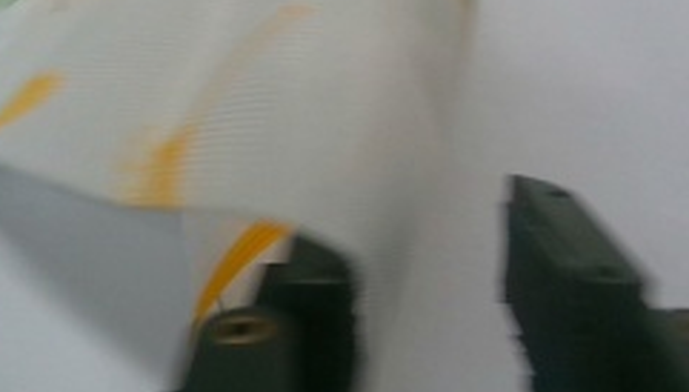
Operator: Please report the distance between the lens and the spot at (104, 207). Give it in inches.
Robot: 10.5 inches
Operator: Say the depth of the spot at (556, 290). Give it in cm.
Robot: 7.8 centimetres
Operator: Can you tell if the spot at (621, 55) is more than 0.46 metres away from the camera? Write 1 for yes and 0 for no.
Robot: 0
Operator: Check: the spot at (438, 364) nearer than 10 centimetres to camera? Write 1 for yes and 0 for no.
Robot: 0
